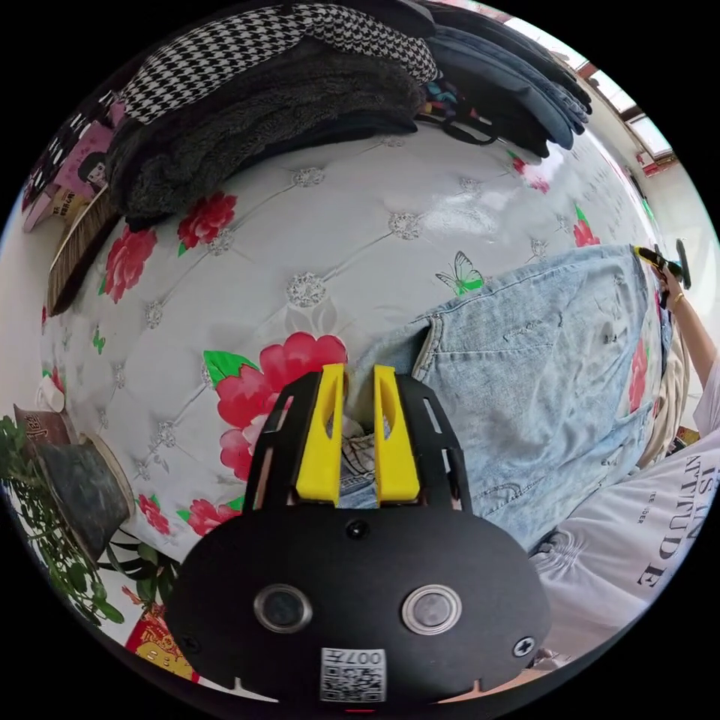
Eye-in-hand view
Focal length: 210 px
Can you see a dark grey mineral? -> no
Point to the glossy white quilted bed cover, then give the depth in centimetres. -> 360,224, 19.4 centimeters
